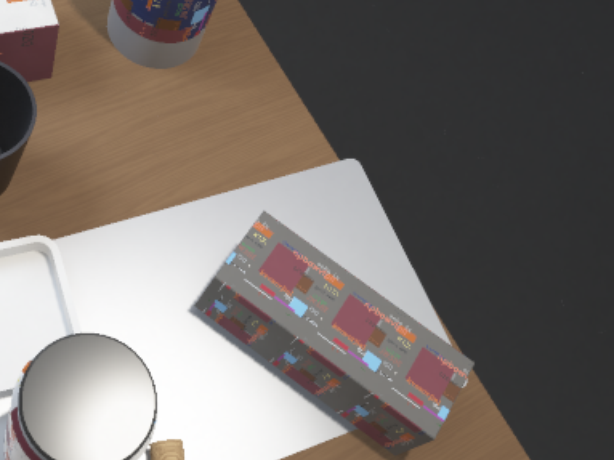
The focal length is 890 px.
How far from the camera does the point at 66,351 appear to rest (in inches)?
19.84

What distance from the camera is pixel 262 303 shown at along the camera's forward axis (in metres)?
0.649

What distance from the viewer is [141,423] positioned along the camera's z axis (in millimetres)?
503

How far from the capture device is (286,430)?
2.260 ft

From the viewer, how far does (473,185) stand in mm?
1751

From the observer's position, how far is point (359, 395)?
0.663m
